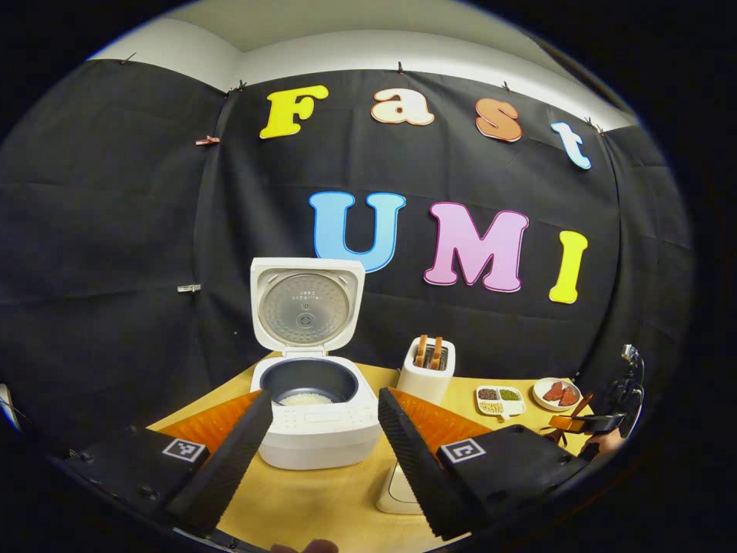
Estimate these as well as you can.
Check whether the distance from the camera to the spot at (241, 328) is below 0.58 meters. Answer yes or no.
No.
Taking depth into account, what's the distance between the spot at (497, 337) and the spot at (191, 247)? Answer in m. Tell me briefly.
Just about 1.268 meters.
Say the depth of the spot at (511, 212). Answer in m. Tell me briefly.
Approximately 0.731 meters.
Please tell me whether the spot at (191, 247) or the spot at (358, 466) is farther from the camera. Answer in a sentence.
It would be the spot at (191, 247).
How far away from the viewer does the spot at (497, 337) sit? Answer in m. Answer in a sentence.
It's roughly 0.802 meters from the lens.
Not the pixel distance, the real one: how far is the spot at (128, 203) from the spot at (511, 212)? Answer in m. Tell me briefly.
1.326 meters or so.
